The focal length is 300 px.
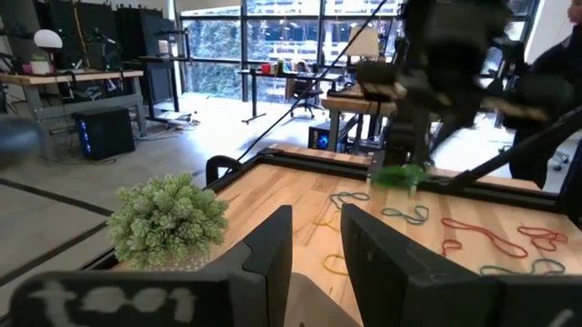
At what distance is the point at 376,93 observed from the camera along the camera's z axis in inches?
13.24

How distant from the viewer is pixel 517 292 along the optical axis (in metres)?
0.036

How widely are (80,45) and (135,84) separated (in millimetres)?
672

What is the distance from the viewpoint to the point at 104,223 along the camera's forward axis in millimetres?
2046

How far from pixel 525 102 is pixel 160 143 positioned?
4.026 meters

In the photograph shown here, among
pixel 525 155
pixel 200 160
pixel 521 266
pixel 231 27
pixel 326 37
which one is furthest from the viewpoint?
pixel 231 27

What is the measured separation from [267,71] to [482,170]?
4.370 metres

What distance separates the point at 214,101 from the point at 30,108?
276.8 centimetres

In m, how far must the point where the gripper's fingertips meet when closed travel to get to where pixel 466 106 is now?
0.240

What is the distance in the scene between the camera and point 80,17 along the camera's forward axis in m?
3.501

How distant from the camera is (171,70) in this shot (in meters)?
4.652

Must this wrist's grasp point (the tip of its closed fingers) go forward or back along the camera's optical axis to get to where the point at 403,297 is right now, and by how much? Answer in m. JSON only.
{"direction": "back", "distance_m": 0.048}

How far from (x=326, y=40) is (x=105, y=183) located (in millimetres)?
3529

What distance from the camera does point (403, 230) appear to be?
553 millimetres

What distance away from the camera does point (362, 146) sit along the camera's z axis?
3021mm

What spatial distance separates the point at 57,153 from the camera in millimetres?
3194

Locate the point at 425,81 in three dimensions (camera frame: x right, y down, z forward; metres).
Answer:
(0.130, -0.084, 0.288)

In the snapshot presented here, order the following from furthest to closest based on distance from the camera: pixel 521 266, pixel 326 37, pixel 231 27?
1. pixel 231 27
2. pixel 326 37
3. pixel 521 266

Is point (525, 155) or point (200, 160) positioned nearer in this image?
point (525, 155)

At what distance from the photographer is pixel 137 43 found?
166.99 inches

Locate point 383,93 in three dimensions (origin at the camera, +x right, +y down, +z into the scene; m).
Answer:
(0.102, -0.083, 0.332)

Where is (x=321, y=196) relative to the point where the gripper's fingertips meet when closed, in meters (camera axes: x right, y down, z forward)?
(0.055, 0.050, 0.564)

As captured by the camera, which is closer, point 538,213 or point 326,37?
point 538,213

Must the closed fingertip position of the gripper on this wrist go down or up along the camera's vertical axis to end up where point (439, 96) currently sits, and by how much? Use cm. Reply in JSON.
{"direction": "up", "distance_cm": 8.8}

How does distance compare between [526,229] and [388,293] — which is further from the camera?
[526,229]

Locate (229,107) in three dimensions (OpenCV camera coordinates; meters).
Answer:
(-1.132, -1.055, 5.277)

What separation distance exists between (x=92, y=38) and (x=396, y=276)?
14.939 ft
